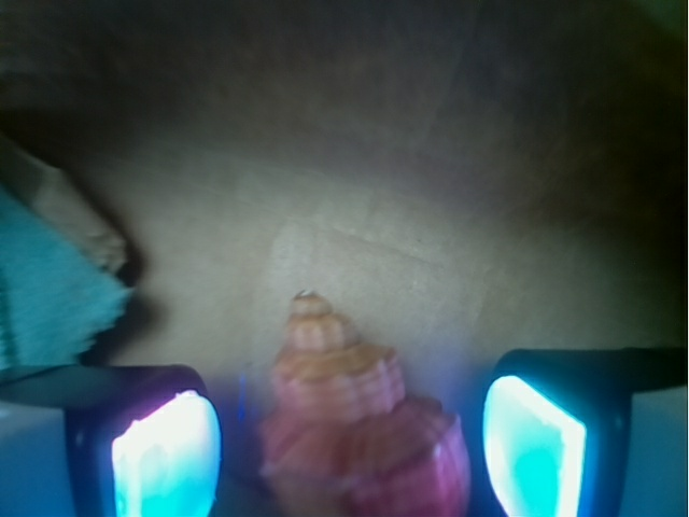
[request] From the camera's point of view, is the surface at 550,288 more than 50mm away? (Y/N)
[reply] Y
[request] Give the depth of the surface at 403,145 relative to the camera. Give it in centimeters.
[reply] 7.4cm
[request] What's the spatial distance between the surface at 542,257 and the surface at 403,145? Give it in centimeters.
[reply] 3.7cm
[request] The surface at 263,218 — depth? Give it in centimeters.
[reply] 8.3cm
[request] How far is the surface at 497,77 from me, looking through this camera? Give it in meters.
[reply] 0.066m
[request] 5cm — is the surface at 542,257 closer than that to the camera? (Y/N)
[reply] N
